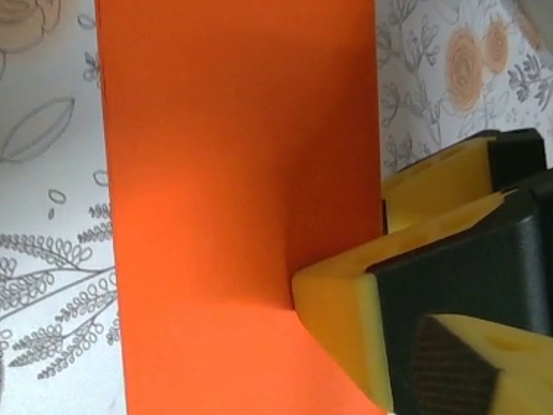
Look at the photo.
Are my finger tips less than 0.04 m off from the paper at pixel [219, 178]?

no

